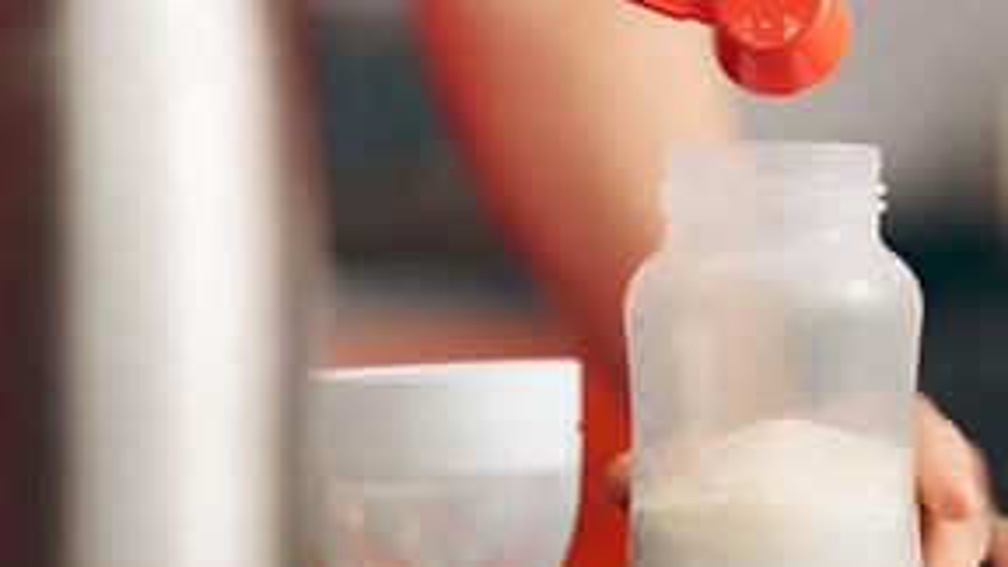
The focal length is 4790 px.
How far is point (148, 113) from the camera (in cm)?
81.2
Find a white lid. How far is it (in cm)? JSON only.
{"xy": [446, 418], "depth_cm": 101.8}
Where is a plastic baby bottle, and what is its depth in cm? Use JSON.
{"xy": [775, 404], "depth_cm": 107.2}
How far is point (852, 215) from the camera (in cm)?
105.6
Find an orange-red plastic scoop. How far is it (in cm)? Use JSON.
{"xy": [736, 5], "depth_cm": 104.2}
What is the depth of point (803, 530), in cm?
103.6
